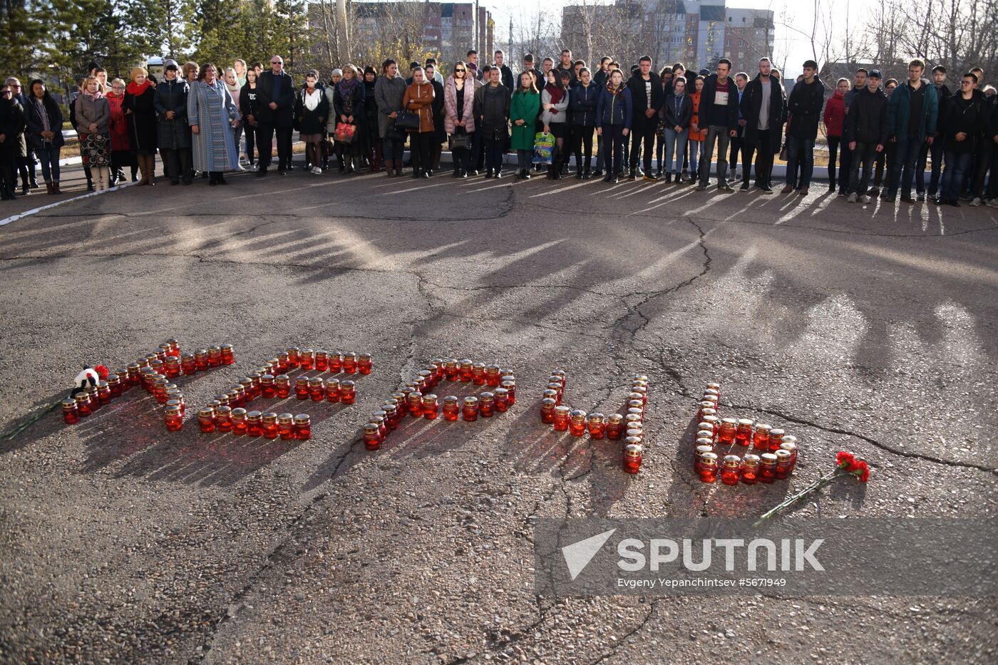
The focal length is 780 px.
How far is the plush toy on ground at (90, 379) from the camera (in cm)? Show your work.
Edges: (70, 396), (108, 368)
Actual size ≈ 33.5 cm
Size in the image = √((108 − 70)² + (396 − 368)²) = 47 px
Distance = focal length × actual size ÷ size in the image = 780 × 33.5 ÷ 47 = 556.0 cm
